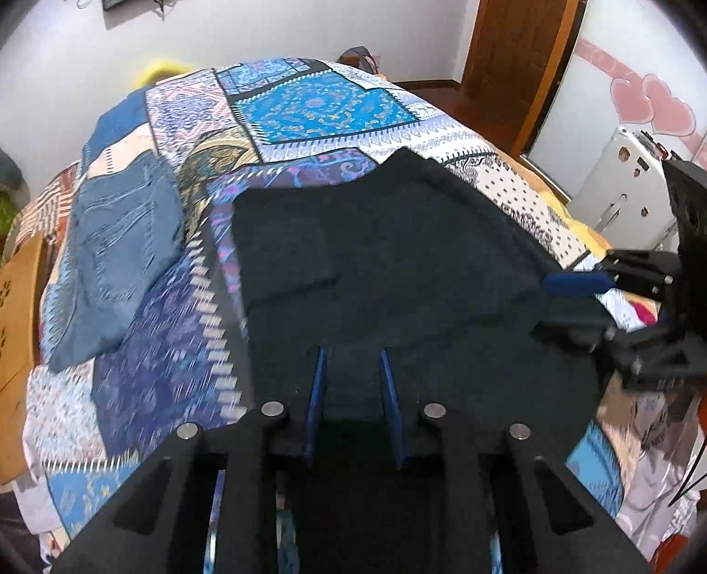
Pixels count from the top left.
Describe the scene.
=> A black garment is spread on a bed with a colorful patchwork-style cover, and a folded piece of blue denim clothing lies to its left. Black gripper fingers with blue pads reach in from the bottom, and another black gripper is at the right edge. A pale wall and a brown wooden door are in the background.
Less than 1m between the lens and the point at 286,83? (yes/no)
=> yes
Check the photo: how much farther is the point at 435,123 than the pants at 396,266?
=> 0.232m
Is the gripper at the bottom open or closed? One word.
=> Open
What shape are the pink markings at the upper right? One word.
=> Hearts
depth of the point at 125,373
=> 0.174m
